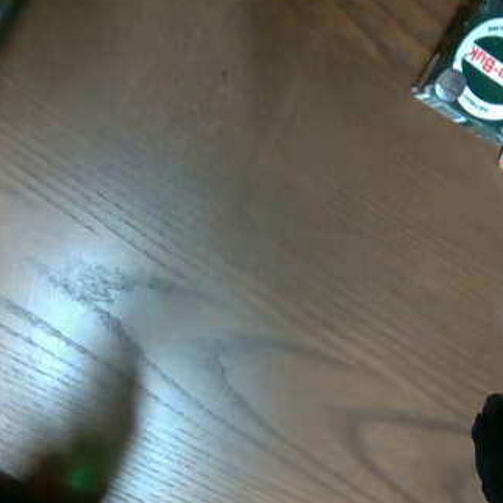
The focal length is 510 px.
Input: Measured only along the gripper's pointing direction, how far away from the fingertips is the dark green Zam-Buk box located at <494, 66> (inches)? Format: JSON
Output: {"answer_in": 9.1}
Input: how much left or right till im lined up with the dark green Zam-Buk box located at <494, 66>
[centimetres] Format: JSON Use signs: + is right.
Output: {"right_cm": 15.3}
